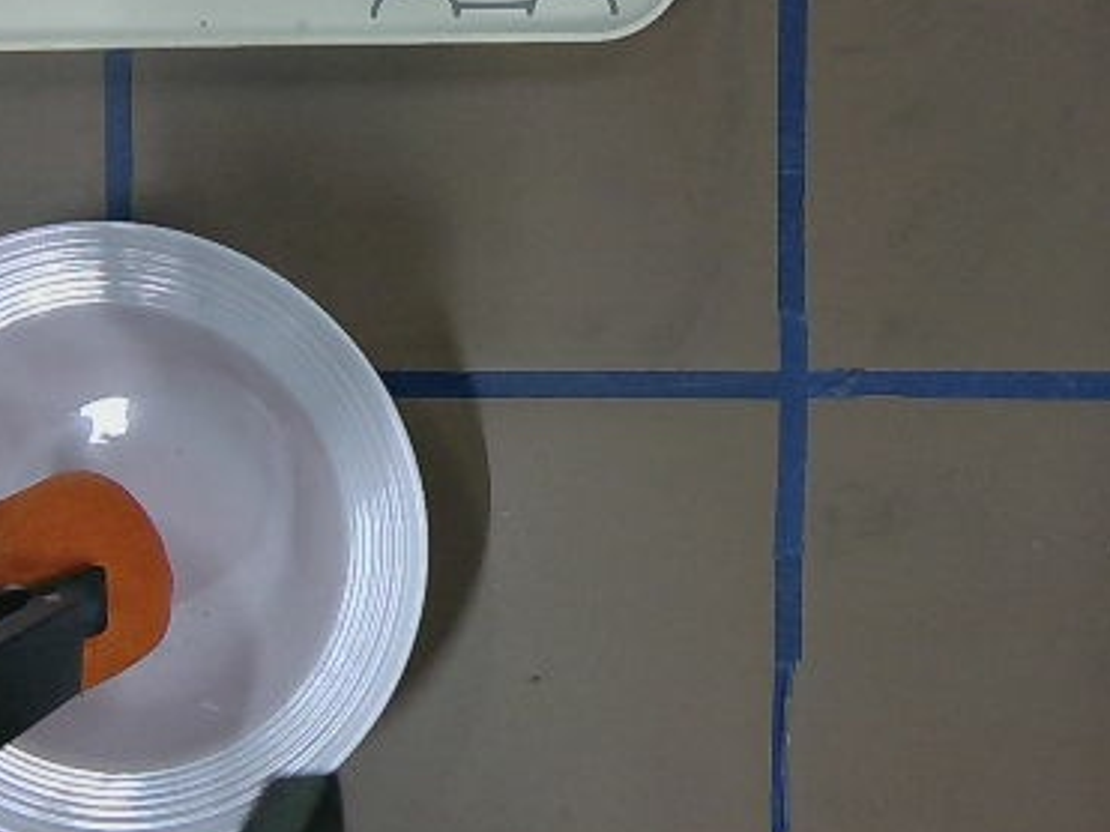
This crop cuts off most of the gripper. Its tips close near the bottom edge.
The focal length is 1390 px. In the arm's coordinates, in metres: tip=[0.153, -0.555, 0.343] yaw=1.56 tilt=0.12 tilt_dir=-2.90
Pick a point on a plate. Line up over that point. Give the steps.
Plate: pixel (148, 357)
Spot straight below the gripper: (721, 456)
Error right in the picture ≈ -0.201 m
Error up in the picture ≈ 0.041 m
Picture right, in the arm's axes = (cos(yaw), sin(yaw)) = (cos(1.56), sin(1.56)) = (0.011, 1.000)
Picture up, in the arm's axes = (-sin(yaw), cos(yaw)) = (-1.000, 0.011)
Move = error right × picture right + error up × picture up = -0.201 × (0.011, 1.000) + 0.041 × (-1.000, 0.011) = (-0.043, -0.201) m
New position = tip + move = (0.153, -0.555) + (-0.043, -0.201) = (0.110, -0.756) m
Distance to move = √((-0.043)² + (-0.201)²) = 0.206 m
Lined up before moving (within 0.02 m)? 0.206 ≥ 0.02, so no
